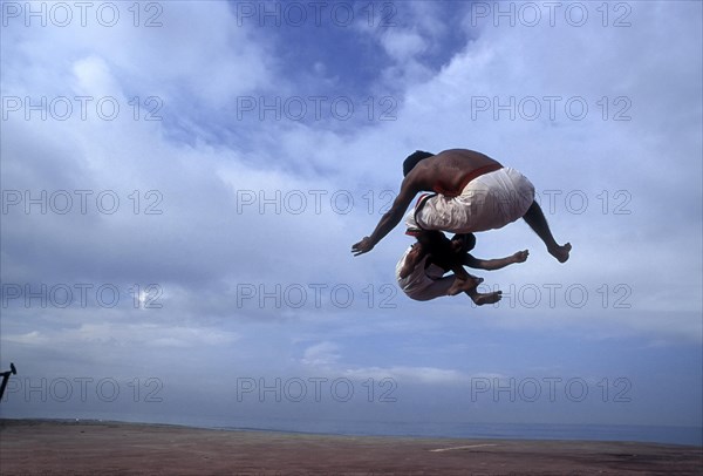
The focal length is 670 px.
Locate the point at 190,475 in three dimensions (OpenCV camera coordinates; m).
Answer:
(-4.10, 6.04, 16.95)

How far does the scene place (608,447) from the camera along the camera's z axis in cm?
3042

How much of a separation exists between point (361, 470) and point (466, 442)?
45.4 feet

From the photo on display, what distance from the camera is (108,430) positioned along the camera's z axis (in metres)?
31.8

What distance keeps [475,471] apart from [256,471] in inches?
237

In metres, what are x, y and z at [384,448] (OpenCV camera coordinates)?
(1.31, 8.23, 26.06)

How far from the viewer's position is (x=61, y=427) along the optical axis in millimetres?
32062

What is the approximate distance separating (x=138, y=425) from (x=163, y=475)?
2119cm

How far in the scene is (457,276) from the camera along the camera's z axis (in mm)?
7008

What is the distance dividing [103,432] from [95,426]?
314 centimetres

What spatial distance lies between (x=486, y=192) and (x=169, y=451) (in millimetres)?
19876

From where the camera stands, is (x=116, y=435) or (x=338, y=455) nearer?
(x=338, y=455)

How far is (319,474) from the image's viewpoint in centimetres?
1734

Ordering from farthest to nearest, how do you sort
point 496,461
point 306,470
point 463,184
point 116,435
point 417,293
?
point 116,435 > point 496,461 > point 306,470 > point 417,293 > point 463,184

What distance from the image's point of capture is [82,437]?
27484mm

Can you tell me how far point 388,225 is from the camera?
651cm

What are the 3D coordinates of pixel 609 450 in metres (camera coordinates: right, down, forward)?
(11.03, 9.08, 28.44)

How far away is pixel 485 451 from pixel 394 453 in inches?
155

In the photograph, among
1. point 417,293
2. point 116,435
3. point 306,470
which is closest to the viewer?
point 417,293

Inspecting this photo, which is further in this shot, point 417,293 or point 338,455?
point 338,455

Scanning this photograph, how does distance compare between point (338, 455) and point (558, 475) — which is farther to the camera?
point (338, 455)

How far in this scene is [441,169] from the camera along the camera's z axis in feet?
20.3

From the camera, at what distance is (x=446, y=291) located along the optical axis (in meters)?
7.35
